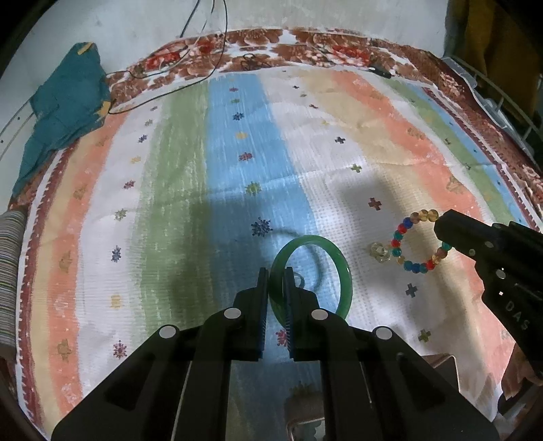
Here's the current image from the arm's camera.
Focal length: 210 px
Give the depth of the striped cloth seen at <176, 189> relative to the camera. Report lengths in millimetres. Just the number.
253
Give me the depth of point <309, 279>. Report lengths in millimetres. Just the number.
198
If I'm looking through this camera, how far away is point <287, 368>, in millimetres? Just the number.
156
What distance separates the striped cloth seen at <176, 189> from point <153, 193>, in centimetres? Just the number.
3.5
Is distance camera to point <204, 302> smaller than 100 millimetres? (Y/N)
N
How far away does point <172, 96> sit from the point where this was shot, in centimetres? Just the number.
39.2
